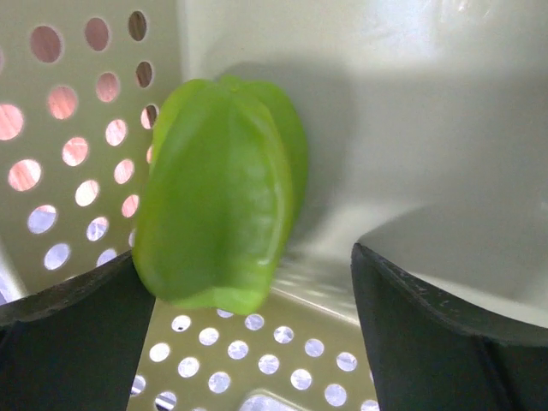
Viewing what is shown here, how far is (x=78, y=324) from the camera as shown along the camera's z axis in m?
0.086

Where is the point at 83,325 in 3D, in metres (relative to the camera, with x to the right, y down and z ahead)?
(-0.046, 0.029, 0.088)

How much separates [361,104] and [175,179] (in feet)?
0.205

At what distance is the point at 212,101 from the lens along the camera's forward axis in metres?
0.104

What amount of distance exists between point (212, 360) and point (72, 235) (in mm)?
83

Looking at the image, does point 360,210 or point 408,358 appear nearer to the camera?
point 408,358

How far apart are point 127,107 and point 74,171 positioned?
0.026 m

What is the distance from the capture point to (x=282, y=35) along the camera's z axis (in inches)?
4.59

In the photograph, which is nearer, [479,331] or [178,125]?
[479,331]

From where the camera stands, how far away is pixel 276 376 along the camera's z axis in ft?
0.501

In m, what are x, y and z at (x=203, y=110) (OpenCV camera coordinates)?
(-0.020, -0.027, 0.103)

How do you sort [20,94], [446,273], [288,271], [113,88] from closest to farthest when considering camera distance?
1. [20,94]
2. [113,88]
3. [446,273]
4. [288,271]

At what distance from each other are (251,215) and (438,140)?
2.45 inches

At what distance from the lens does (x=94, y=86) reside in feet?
0.333

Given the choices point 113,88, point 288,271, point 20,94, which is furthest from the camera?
point 288,271

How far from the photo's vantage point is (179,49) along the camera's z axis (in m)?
0.128

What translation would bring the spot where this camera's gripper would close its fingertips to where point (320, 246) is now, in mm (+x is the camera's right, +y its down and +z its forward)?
(27, -1, 6)

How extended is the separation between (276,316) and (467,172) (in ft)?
0.342

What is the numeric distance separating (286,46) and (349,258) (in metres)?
0.085

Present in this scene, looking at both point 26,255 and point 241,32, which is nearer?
point 26,255

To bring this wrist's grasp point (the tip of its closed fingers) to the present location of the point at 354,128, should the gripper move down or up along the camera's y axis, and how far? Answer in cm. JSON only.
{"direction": "up", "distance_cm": 4.4}

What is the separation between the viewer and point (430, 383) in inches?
3.07

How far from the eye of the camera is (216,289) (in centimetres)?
13.0

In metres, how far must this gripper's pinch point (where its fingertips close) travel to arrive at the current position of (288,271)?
0.028

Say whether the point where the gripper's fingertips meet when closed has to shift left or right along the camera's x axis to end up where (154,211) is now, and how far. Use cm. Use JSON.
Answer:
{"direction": "left", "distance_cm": 2.7}

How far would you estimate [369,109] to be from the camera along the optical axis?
0.385 feet

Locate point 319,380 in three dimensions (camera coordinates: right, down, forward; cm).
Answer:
(1.9, 7.2, 15.1)
